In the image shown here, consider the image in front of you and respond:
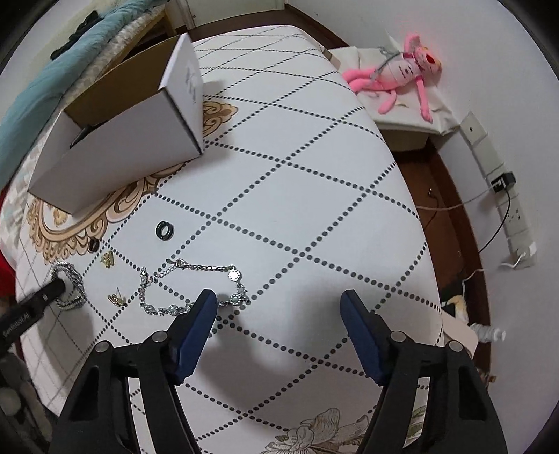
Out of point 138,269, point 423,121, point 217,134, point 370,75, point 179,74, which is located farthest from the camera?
point 370,75

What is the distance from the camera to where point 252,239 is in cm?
13.3

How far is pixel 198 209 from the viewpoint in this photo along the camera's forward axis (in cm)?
14.1

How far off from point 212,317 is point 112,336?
0.353ft

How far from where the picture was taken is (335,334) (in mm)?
115

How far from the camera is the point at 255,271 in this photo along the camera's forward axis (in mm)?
128

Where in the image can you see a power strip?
(516, 223)

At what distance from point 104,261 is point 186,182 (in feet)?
0.322

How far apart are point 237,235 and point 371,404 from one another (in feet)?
0.477

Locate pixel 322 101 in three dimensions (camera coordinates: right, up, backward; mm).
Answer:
(39, 120, -161)

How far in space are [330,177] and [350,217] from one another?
0.032m

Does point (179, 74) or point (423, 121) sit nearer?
point (179, 74)

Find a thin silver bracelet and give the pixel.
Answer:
[195, 267]

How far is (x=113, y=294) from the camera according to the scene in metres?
0.129

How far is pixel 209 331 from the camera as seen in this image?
0.310ft

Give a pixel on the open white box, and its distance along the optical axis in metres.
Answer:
(122, 149), 0.114 metres

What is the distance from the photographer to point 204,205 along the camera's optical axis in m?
0.142

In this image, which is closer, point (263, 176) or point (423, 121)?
point (263, 176)

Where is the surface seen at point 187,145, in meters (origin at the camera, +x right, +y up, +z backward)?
(-0.066, 0.067, -0.137)

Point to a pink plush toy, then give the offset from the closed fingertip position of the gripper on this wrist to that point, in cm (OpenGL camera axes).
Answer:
(402, 77), offset (36.6, 51.2, -29.5)

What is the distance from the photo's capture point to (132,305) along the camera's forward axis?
0.126 meters
